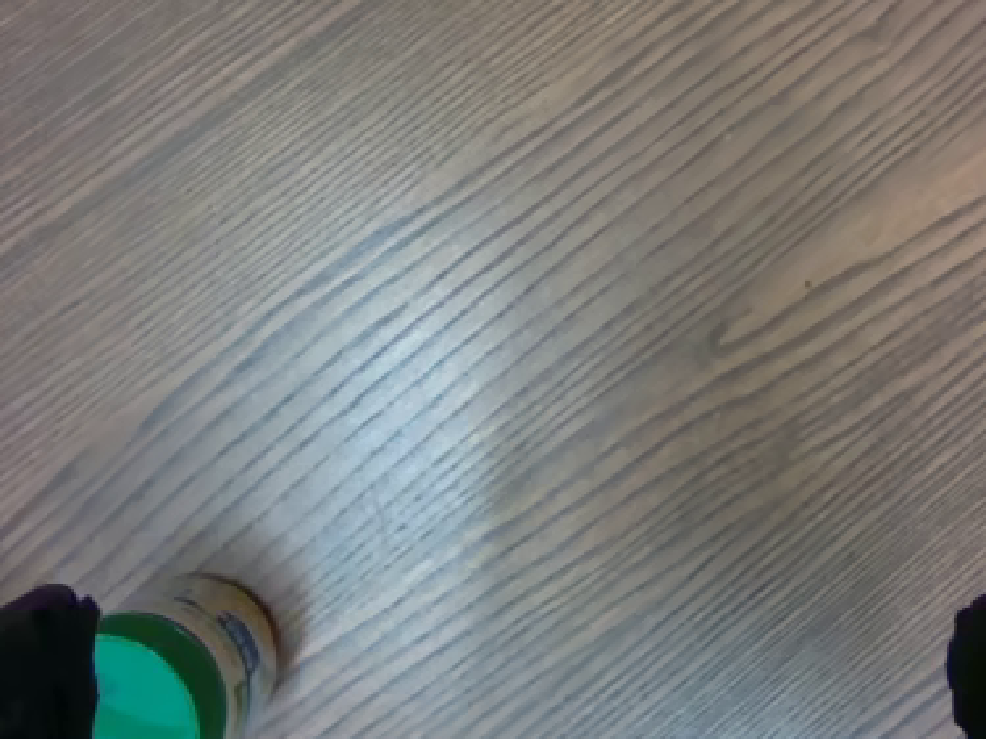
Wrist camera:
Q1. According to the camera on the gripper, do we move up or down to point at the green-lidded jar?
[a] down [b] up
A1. [a] down

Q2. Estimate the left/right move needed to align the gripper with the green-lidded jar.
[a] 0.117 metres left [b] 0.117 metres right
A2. [a] 0.117 metres left

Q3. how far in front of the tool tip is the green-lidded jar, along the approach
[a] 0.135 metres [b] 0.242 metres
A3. [a] 0.135 metres

